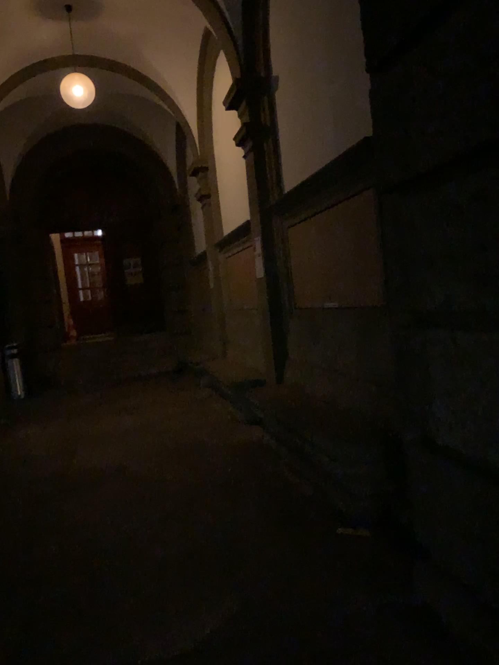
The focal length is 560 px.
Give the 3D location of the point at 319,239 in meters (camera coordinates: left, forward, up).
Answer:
(-0.57, 4.46, 0.69)

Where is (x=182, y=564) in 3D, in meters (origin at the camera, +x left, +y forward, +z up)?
(0.36, 3.00, -1.29)

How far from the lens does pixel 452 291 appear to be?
6.43ft

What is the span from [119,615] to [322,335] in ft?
8.68

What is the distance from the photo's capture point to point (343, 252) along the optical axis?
4.08 meters

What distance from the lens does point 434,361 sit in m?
2.13

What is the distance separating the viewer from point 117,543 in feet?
11.0

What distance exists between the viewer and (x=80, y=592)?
2811 millimetres

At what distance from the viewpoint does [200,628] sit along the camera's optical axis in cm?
240

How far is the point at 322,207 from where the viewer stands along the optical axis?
435cm

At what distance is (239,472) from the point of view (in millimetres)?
4453

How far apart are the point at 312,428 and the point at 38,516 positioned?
6.72 feet

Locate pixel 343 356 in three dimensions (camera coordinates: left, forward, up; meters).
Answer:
(-0.72, 4.22, -0.23)

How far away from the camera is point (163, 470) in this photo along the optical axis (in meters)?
4.70
